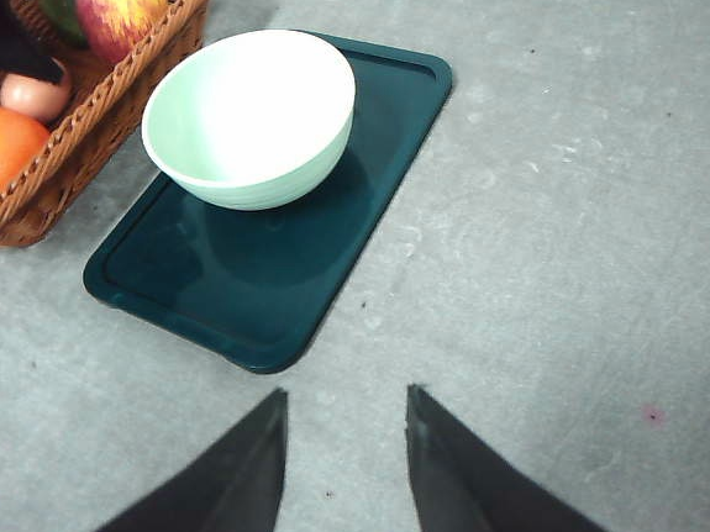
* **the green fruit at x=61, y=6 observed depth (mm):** 436
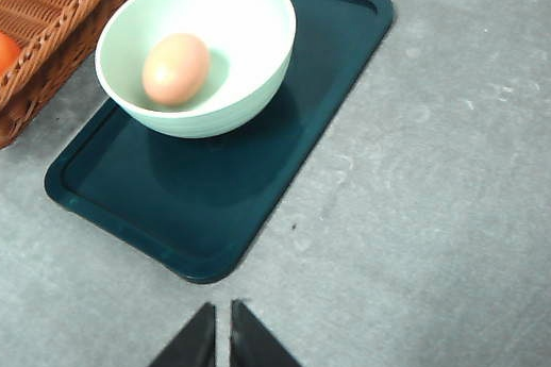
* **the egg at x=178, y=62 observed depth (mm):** 327
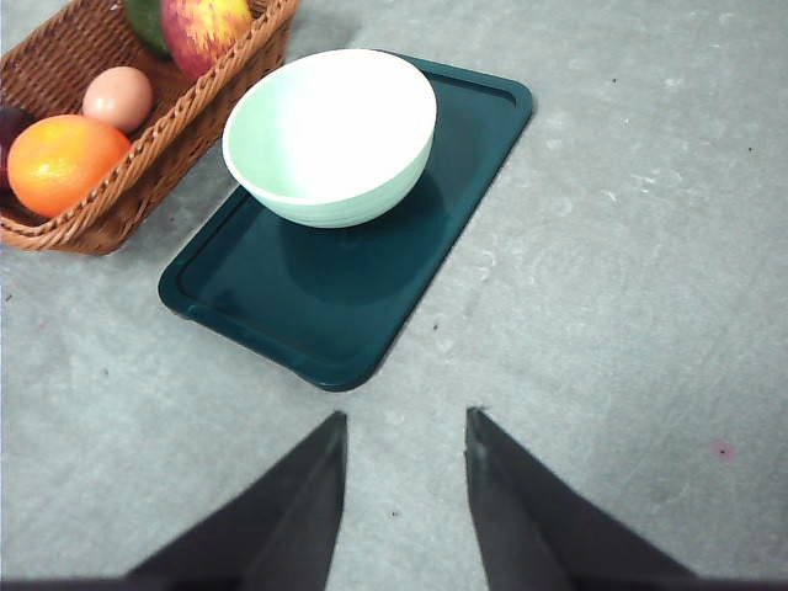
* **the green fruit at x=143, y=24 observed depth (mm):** 440
